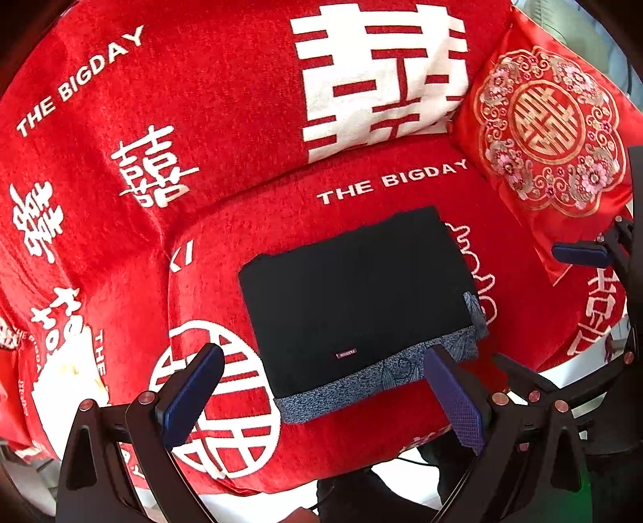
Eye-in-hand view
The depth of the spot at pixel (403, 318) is 26.4cm.
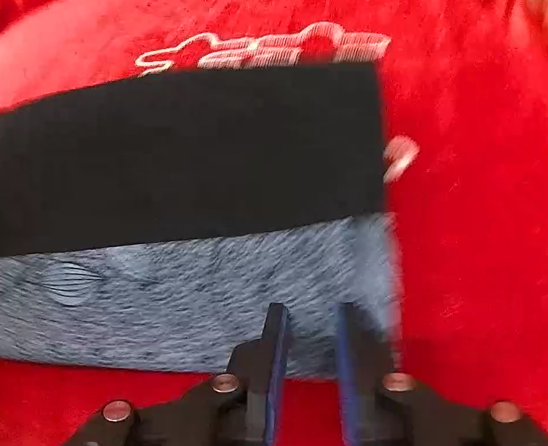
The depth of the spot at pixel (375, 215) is 13.9cm.
